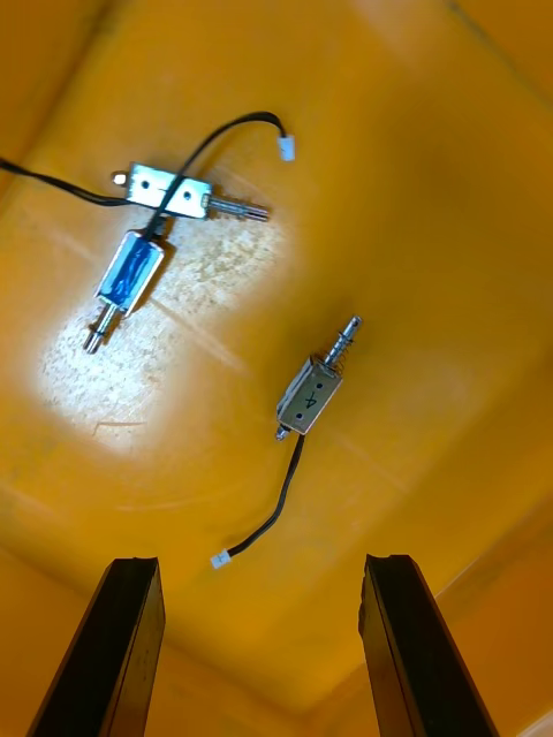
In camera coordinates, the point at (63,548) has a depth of 8.8 inches.
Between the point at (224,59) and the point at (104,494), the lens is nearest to the point at (224,59).
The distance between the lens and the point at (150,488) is 8.4 inches.
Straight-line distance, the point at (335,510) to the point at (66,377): 5.4 inches.
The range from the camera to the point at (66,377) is 7.8 inches.
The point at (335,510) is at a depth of 8.5 inches.
